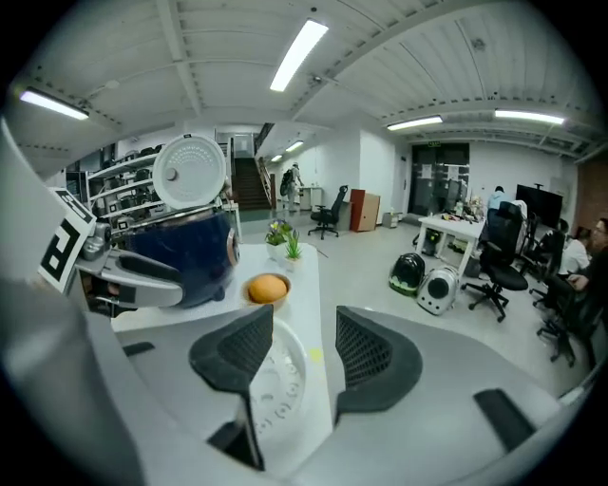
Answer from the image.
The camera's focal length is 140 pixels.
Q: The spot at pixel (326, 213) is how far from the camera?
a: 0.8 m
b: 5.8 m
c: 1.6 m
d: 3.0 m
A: d
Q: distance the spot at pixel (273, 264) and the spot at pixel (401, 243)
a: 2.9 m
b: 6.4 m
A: a
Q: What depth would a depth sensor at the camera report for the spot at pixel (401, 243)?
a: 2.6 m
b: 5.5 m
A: a
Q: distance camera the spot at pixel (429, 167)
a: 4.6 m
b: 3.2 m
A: b
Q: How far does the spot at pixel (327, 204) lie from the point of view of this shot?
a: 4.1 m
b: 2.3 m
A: a
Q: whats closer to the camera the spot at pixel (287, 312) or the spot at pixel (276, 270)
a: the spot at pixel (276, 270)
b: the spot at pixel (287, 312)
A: b
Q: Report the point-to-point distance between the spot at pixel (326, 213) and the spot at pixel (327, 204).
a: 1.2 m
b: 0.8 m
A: a
